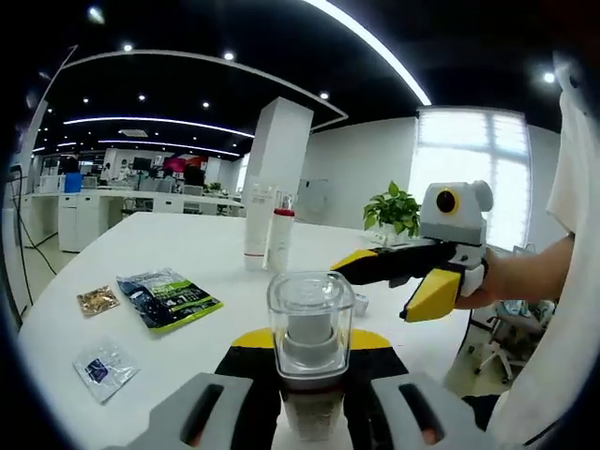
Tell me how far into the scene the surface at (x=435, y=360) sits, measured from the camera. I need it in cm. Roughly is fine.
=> Approximately 17 cm.
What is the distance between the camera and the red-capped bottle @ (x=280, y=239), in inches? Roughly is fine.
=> 16 in, roughly.
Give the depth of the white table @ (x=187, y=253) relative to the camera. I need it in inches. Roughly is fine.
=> Somewhere near 15 in.
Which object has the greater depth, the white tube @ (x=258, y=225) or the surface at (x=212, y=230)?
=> The surface at (x=212, y=230) is deeper.
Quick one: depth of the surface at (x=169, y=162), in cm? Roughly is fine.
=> About 380 cm.
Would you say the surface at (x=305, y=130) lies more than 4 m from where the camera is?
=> No
